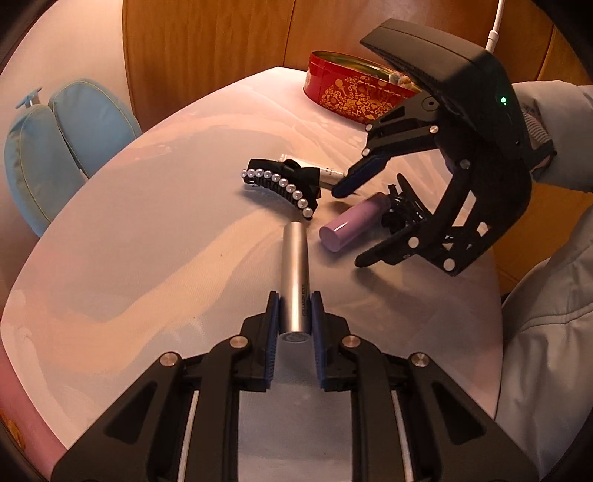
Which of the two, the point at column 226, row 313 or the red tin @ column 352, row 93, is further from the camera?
red tin @ column 352, row 93

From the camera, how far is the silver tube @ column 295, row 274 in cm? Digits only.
12.8

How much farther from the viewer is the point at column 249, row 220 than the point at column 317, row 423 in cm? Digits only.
7.4

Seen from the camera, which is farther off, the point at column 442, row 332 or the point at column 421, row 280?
point at column 421, row 280

